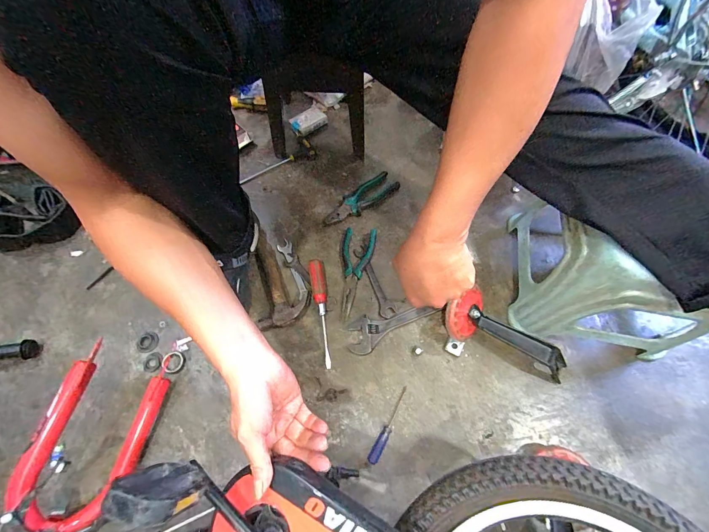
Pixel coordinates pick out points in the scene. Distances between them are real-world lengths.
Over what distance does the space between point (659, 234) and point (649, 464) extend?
382 millimetres

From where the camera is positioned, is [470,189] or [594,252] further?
[594,252]

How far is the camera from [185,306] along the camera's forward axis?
348mm

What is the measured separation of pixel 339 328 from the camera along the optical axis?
59.6 centimetres

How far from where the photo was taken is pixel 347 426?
52.5 cm

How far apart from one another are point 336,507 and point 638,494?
0.297 meters

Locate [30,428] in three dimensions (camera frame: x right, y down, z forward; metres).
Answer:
(-0.531, 0.266, 0.517)

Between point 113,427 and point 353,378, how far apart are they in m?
0.403

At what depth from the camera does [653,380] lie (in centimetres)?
55.5

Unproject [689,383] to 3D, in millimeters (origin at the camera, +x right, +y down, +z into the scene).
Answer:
(591, 208, 556)

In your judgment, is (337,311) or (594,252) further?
(337,311)

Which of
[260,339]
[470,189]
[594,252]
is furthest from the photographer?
[594,252]

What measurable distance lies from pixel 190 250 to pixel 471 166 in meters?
0.318

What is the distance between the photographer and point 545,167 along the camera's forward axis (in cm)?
43.9

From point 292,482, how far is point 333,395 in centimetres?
20.6

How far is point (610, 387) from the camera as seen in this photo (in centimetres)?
55.2

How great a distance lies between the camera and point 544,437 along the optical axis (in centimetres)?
52.1

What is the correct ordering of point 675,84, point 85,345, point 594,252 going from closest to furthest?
point 594,252 → point 675,84 → point 85,345

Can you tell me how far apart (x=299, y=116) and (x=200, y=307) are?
61.4cm

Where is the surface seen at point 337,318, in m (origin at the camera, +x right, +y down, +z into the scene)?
(-0.033, 0.100, 0.604)

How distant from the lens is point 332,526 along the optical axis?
30.8cm

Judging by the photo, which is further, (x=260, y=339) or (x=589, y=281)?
(x=589, y=281)

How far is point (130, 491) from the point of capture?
267 millimetres
